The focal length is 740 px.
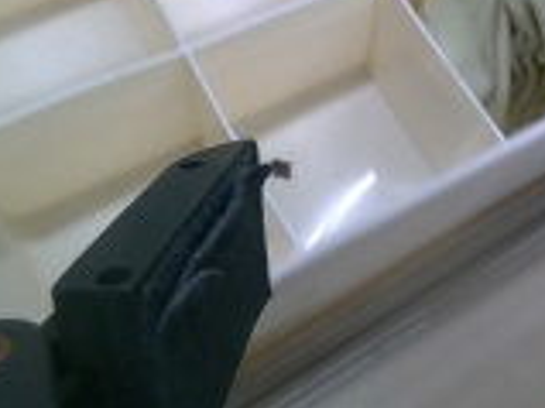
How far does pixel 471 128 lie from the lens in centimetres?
18.8

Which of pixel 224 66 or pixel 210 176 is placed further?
pixel 224 66

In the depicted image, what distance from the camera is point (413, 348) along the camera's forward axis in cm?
20.7

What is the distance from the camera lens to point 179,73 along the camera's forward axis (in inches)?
7.47

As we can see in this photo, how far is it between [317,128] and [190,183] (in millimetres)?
145

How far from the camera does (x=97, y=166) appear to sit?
21.0cm

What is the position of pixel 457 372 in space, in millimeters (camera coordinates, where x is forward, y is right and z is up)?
(205, 51, -47)

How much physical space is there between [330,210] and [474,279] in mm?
47

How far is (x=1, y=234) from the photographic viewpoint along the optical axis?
0.20m

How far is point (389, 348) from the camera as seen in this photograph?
0.680 feet

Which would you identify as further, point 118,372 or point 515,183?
point 515,183

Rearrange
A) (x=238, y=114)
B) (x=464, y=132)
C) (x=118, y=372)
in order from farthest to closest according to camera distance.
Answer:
1. (x=238, y=114)
2. (x=464, y=132)
3. (x=118, y=372)

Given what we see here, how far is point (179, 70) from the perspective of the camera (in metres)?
0.19

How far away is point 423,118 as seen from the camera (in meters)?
0.21

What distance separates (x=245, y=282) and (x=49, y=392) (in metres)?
0.03

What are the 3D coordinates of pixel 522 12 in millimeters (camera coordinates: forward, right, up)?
(168, 60, 46)

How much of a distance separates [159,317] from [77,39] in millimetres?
184

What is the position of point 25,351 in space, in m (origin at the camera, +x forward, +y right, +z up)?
(0.071, -0.021, -0.013)

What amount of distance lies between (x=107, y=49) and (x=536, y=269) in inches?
5.75

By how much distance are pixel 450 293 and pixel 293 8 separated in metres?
0.09

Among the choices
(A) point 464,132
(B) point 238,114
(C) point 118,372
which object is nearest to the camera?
(C) point 118,372

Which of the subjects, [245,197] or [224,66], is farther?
[224,66]

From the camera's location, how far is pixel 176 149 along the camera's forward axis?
0.722 feet
